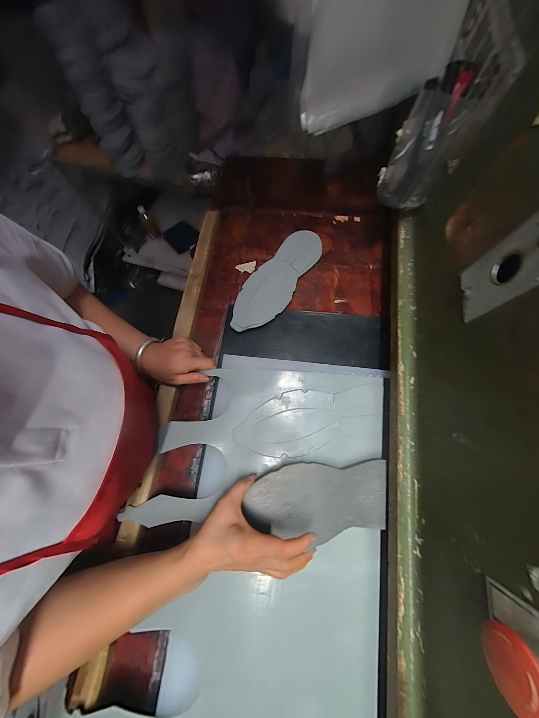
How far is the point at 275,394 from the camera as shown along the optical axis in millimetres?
386

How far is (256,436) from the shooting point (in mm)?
367

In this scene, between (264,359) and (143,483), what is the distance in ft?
0.92

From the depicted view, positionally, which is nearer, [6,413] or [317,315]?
[6,413]

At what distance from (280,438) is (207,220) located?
47.7cm

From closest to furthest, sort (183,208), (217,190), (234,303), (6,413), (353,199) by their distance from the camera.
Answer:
(6,413) → (234,303) → (353,199) → (217,190) → (183,208)

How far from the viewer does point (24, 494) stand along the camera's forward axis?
174 mm

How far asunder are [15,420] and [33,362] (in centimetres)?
4.7

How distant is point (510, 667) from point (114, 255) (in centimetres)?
174.9

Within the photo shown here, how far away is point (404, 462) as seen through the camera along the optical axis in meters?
0.29

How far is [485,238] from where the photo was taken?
0.763 feet

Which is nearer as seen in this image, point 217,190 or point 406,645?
point 406,645

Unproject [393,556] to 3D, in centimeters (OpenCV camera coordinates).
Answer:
(14.7, 23.5, 27.1)

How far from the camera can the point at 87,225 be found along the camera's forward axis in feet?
3.73

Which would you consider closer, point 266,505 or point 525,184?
point 525,184

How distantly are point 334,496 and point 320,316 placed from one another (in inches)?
11.87

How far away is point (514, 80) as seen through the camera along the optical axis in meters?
0.22

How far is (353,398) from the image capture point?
37.7 centimetres

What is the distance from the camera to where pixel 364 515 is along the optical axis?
308 mm

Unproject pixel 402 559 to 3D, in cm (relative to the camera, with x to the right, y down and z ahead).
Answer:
(15.4, 23.3, 26.4)

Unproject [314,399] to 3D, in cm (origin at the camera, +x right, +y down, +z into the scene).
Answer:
(7.6, 6.8, 38.1)

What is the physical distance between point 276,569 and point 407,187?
1.849ft

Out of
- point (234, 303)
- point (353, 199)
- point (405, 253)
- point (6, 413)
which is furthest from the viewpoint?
point (353, 199)
